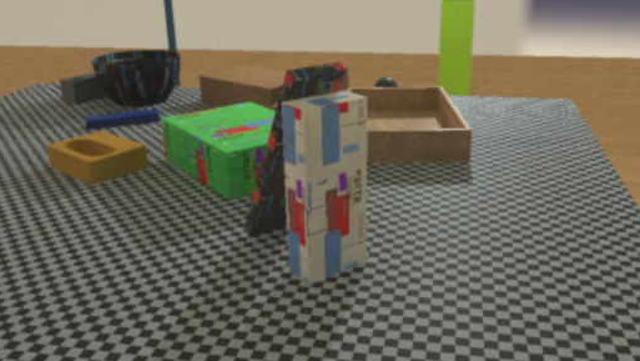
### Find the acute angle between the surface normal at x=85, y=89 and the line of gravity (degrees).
90

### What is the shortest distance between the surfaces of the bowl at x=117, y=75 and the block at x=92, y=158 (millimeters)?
220

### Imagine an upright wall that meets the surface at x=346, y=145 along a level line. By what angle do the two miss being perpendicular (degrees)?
90

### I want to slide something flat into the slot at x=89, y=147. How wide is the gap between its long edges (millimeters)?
40

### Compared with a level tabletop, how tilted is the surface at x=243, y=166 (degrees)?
90

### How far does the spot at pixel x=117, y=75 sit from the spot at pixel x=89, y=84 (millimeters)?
117

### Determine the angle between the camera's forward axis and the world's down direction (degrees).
69

